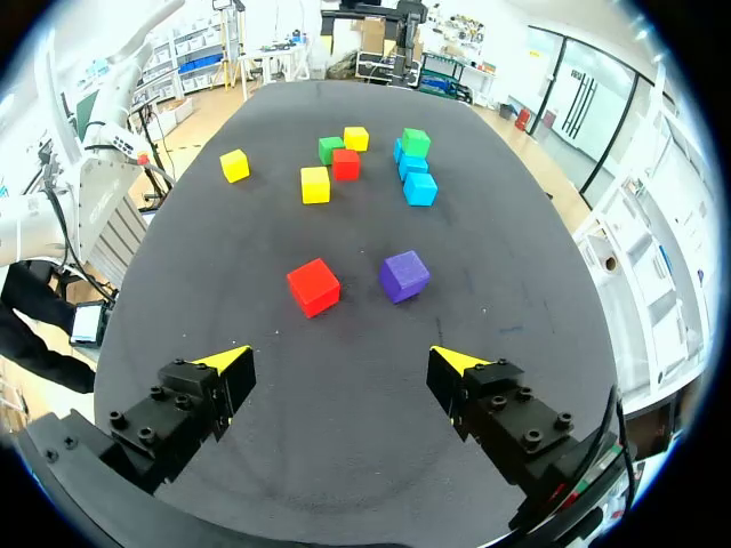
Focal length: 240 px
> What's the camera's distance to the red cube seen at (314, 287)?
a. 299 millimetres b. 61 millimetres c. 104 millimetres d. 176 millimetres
d
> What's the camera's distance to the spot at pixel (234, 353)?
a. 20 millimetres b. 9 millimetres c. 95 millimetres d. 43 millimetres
c
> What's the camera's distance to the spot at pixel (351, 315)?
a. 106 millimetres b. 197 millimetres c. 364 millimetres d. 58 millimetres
b
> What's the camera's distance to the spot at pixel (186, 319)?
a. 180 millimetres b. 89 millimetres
a
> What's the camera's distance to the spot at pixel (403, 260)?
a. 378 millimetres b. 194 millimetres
b
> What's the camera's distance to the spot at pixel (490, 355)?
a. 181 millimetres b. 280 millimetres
a
